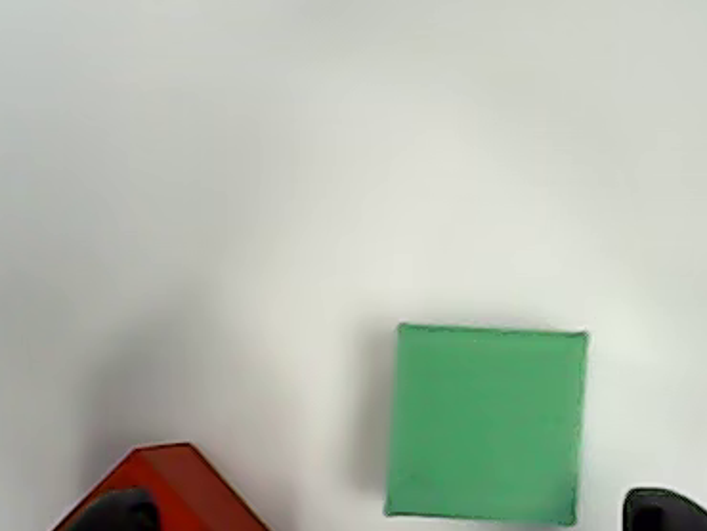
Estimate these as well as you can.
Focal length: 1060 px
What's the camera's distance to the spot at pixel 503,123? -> 12.5 cm
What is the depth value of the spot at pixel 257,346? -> 13.1 cm
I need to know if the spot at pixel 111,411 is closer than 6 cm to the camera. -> nope
